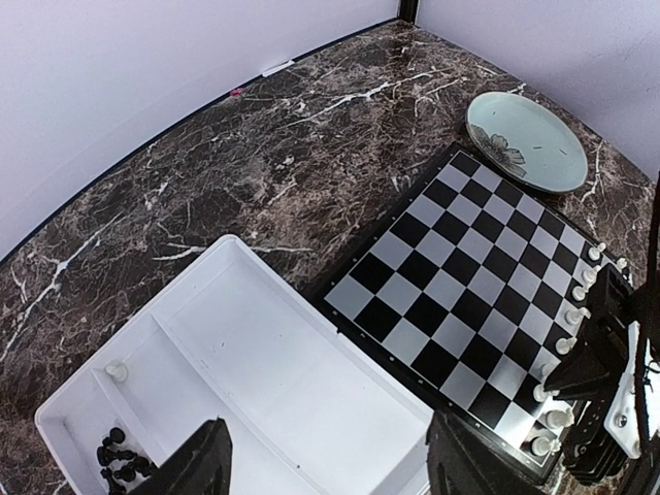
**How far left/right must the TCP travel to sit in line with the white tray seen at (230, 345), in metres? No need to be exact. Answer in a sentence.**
The left/right displacement of the white tray seen at (230, 345) relative to the tool tip is 0.08 metres to the left.

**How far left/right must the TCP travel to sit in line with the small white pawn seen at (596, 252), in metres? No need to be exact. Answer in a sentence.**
The left/right displacement of the small white pawn seen at (596, 252) relative to the tool tip is 0.32 metres to the right.

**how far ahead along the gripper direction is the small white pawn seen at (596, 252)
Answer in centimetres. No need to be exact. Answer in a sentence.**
For the fingertips to be even with the small white pawn seen at (596, 252), the arm must advance 23 centimetres.

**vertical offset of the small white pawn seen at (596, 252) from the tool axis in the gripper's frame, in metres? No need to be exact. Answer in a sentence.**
The TCP, moving up or down in the gripper's own frame to center on the small white pawn seen at (596, 252), needs to go 0.05 metres down.

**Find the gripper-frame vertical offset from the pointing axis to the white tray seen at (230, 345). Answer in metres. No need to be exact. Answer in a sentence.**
In gripper coordinates, the vertical correction needed to align with the white tray seen at (230, 345) is 0.12 metres down.

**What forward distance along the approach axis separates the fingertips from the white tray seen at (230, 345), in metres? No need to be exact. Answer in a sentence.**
Along the tool axis, the white tray seen at (230, 345) sits beyond the tool tip by 0.18 metres.

